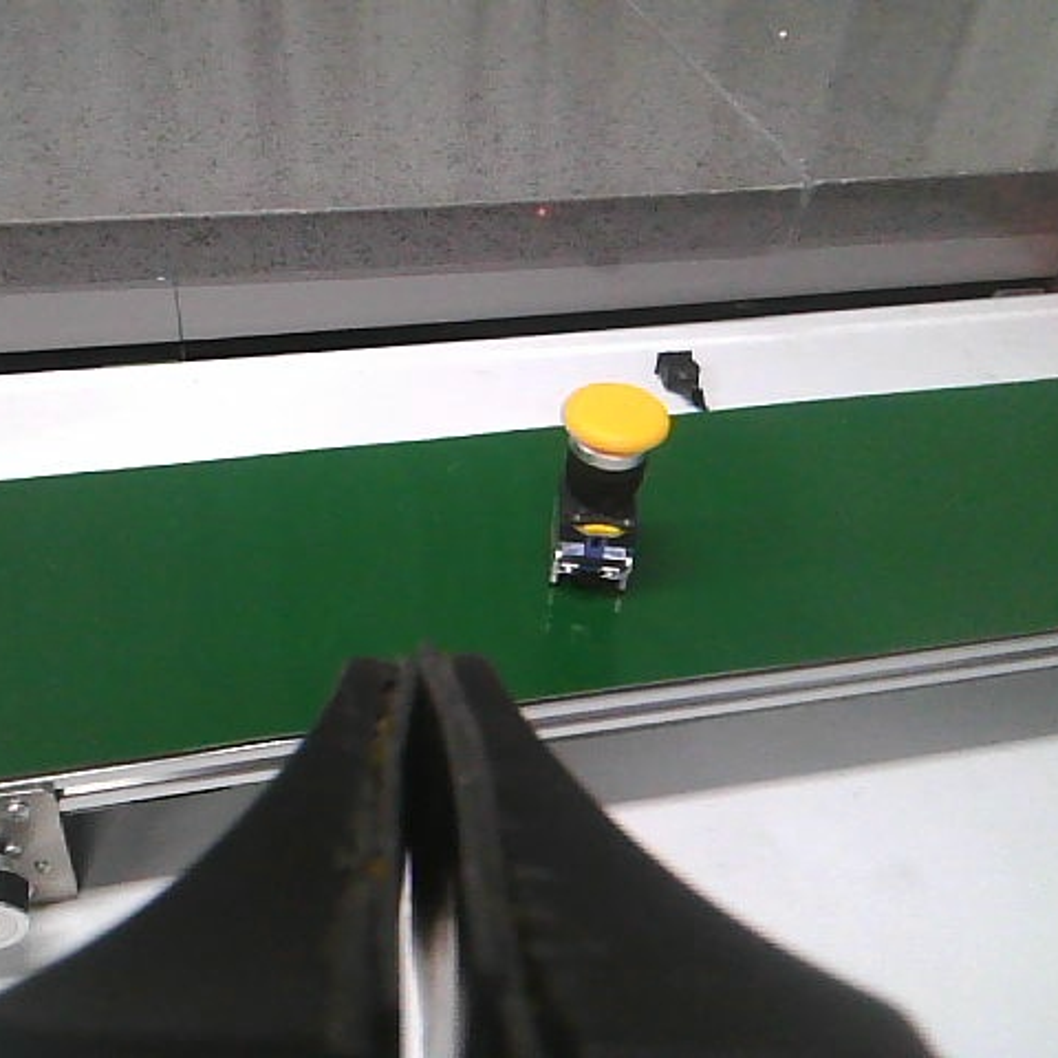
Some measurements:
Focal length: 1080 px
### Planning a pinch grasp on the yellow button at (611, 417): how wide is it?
Around 3.6 cm, I'd say.

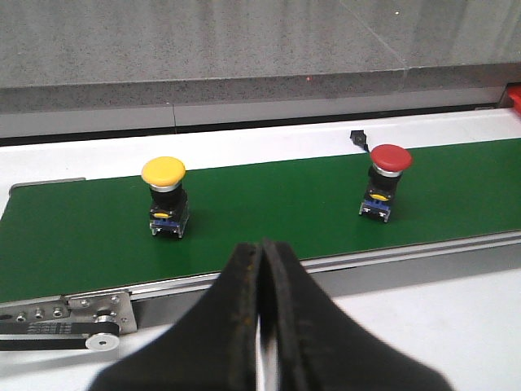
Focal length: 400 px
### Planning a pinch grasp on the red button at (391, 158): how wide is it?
Around 3.7 cm, I'd say.

